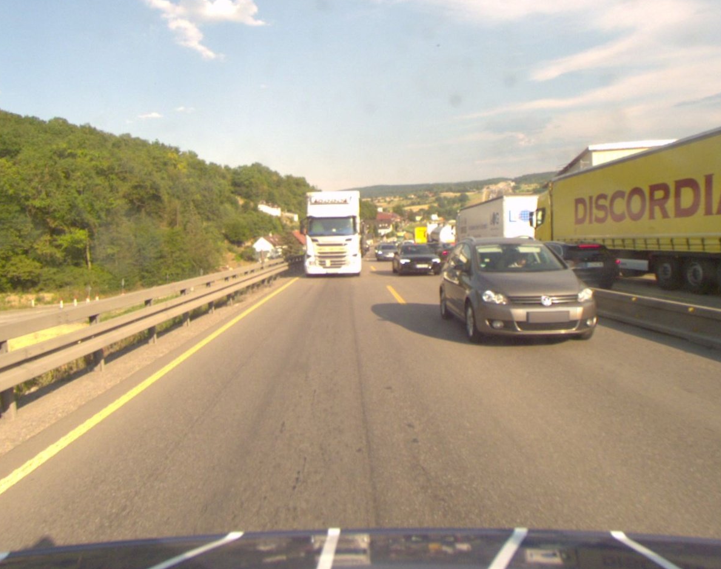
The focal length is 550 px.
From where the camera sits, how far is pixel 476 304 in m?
8.87

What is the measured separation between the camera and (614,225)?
18.1 metres

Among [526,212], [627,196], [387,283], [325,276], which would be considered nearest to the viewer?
[627,196]

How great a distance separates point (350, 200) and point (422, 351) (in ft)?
59.3

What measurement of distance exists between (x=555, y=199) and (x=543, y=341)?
15482 millimetres

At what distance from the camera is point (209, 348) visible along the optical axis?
9.16m

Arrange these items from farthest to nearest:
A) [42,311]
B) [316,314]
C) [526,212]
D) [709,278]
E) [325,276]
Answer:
[42,311] > [526,212] > [325,276] > [709,278] > [316,314]

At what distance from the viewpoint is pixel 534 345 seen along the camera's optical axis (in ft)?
28.9

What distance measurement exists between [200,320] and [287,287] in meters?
7.55

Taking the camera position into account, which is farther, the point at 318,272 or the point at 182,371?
the point at 318,272

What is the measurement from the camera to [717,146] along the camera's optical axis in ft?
43.0

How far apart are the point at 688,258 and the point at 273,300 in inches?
435

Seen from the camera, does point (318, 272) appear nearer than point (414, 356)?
No

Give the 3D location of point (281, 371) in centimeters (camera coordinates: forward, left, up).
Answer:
(737, 107, -114)

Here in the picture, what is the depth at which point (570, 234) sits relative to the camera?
21.5 m

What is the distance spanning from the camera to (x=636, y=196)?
16729 millimetres

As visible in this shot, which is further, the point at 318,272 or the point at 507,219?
the point at 507,219

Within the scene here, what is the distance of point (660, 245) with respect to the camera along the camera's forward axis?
1560 centimetres

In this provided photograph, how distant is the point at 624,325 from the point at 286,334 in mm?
5936

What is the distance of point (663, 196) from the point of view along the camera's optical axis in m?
15.3

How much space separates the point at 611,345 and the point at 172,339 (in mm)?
7563

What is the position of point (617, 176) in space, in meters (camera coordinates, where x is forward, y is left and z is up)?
(17.82, -8.13, 3.47)

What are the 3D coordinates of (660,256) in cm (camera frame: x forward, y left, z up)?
(1551, -817, 78)
